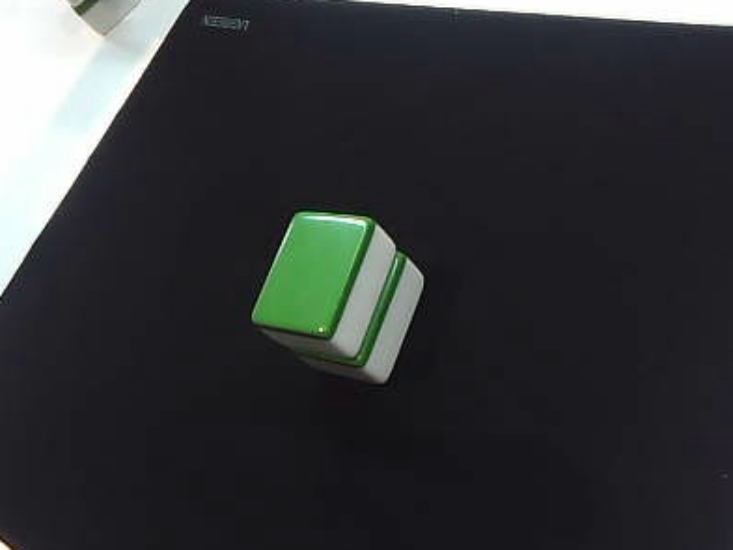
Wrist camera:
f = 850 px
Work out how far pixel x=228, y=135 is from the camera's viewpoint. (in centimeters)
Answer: 40.3 centimeters
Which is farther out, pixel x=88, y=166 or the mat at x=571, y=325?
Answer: pixel x=88, y=166
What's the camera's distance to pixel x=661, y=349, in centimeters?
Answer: 25.5 centimeters
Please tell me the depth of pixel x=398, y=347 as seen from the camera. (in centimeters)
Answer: 29.6 centimeters
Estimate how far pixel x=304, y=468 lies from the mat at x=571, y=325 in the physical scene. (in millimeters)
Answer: 105 millimeters
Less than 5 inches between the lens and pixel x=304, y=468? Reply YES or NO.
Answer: NO
